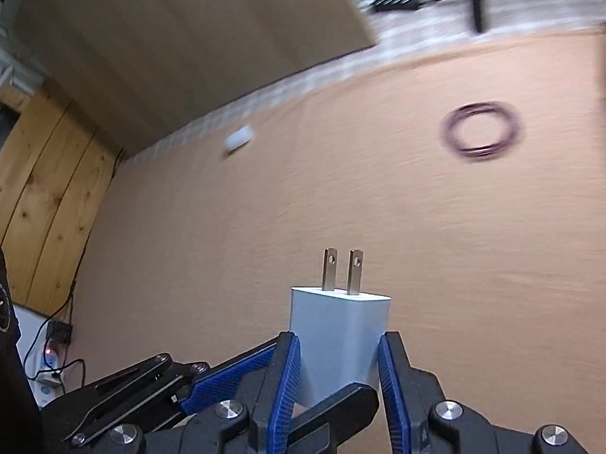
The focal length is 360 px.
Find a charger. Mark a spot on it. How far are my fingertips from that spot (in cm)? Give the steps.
Where the fingertips would meet: pixel (340, 350), depth ≈ 12.9 cm
Charger: pixel (340, 326), depth ≈ 12.2 cm
Forward = object depth - fingertip depth = 12.2 - 12.9 = -0.7 cm
Right of the fingertips ≈ 0.0 cm
Down from the fingertips ≈ -1.1 cm
Straight-line distance = √(forward² + right² + down²) = √((-0.7)² + 0.0² + (-1.1)²) = 1.3 cm
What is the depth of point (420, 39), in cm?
28.8
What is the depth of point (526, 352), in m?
0.155
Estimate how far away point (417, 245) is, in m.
0.210
